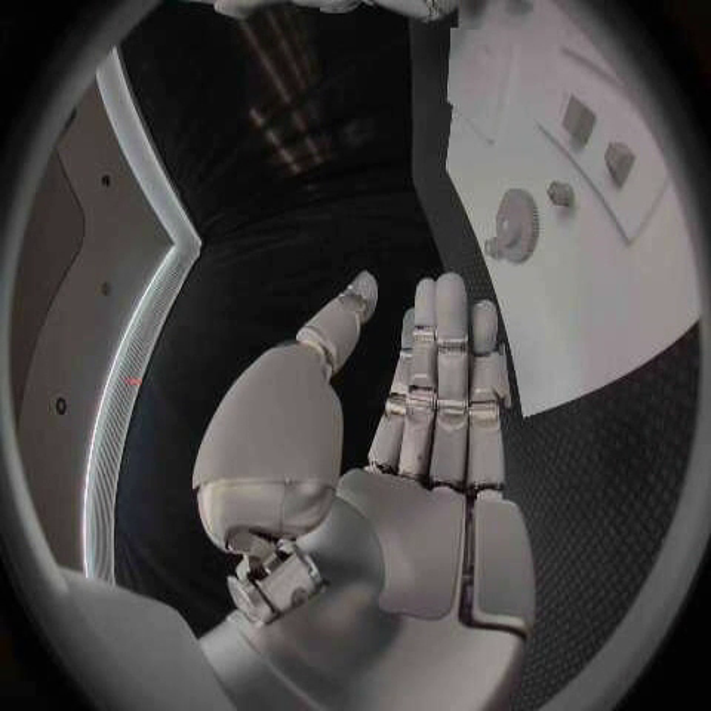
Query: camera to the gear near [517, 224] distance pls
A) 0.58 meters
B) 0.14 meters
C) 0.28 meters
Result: B) 0.14 meters
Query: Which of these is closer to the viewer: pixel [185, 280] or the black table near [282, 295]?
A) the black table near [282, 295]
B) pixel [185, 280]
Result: A) the black table near [282, 295]
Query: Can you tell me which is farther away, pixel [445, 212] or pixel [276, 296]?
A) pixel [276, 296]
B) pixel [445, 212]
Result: A) pixel [276, 296]
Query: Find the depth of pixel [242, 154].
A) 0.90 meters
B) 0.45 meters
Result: A) 0.90 meters
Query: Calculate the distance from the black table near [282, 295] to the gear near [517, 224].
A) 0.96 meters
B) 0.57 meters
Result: A) 0.96 meters
